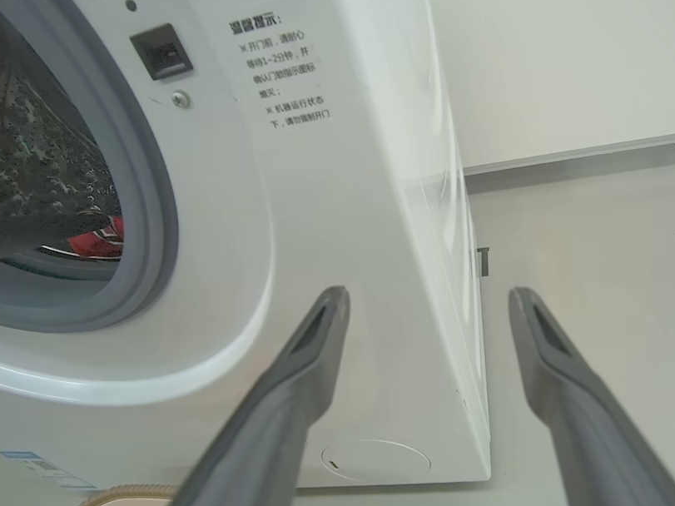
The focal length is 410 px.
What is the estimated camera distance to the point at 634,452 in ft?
0.184

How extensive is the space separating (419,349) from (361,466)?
197mm

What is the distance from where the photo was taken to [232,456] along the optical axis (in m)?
0.066

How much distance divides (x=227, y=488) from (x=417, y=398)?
0.934ft

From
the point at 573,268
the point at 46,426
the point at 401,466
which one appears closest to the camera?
the point at 401,466

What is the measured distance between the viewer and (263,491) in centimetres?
6.2

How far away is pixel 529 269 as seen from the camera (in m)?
0.654

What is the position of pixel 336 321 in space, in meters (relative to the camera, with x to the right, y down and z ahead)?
(0.000, 0.016, 0.099)

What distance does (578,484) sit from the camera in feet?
0.196

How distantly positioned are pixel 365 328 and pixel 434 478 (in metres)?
0.238

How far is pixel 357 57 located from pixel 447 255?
0.606 ft

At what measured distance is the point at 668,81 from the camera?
2.097 feet

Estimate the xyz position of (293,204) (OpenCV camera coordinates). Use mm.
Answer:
(-23, -26, 231)

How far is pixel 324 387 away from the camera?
0.087 meters

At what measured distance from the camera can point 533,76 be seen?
0.694m

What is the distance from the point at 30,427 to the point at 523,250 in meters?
0.711

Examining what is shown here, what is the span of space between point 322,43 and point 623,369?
50.9 cm

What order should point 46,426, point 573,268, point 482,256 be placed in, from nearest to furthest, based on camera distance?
point 46,426 < point 573,268 < point 482,256

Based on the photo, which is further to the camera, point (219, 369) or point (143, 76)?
point (219, 369)

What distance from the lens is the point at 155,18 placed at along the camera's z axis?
207mm

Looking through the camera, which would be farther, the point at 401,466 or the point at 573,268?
the point at 573,268

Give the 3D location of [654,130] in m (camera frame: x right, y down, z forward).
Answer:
(0.586, -0.235, 0.694)

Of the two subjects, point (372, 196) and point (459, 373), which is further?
point (459, 373)
